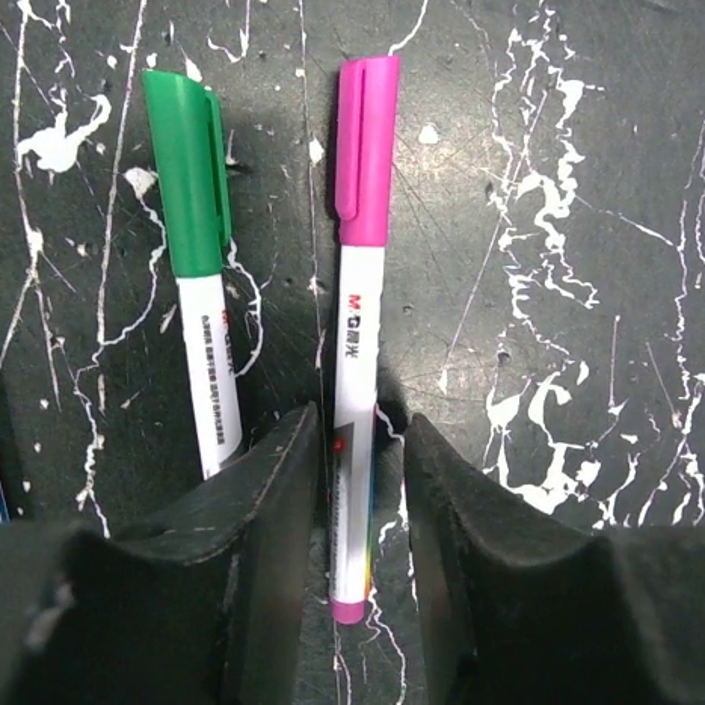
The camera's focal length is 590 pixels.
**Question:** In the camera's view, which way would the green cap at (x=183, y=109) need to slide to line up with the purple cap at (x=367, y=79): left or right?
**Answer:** Right

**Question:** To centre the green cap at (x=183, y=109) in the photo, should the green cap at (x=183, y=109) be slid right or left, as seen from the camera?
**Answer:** Right

